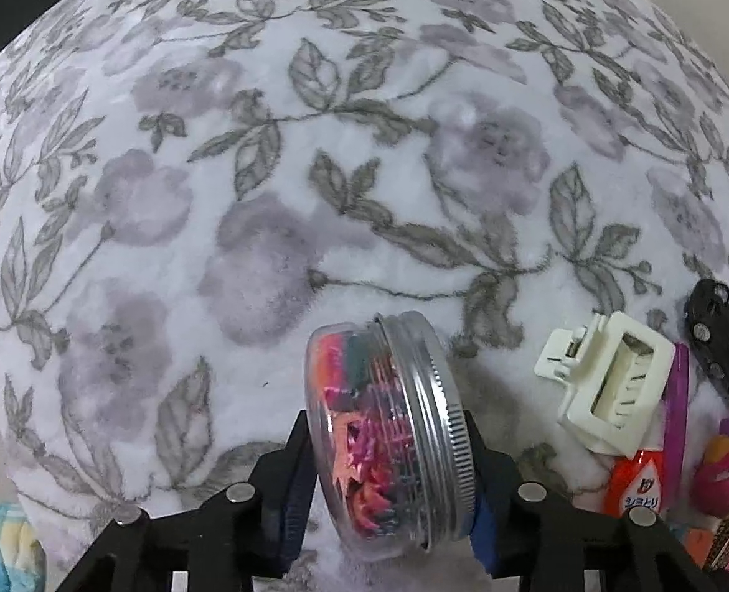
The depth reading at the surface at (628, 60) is 201 mm.
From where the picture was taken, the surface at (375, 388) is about 82 mm away.
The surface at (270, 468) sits 82 mm from the camera.
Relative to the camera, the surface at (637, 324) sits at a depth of 124 mm.
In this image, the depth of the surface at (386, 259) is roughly 153 mm.
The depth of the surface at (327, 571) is 121 mm.
